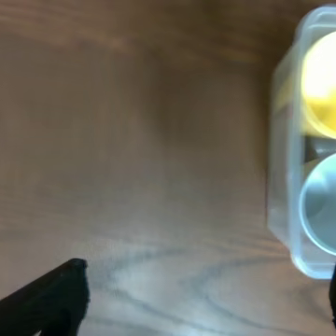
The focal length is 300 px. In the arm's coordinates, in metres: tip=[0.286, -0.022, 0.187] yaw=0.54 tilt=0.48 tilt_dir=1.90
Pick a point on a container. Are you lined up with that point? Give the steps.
Container: pixel (282, 188)
Where the gripper would land: (181, 206)
Gap right in the image ≈ 0.072 m
Gap up in the image ≈ 0.021 m
Image right, in the arm's axes = (cos(yaw), sin(yaw)) = (cos(0.54), sin(0.54)) = (0.858, 0.514)
Image up, in the arm's axes = (-sin(yaw), cos(yaw)) = (-0.514, 0.858)
Move = gap right * image right + gap up * image up = 0.072 * (0.858, 0.514) + 0.021 * (-0.514, 0.858) = (0.051, 0.055) m
Goal = tip + move = (0.286, -0.022) + (0.051, 0.055) = (0.337, 0.033) m
Distance to move = sqrt(0.051^2 + 0.055^2) = 0.075 m
Lined up (within 0.02 m)? 0.075 >= 0.02, so no
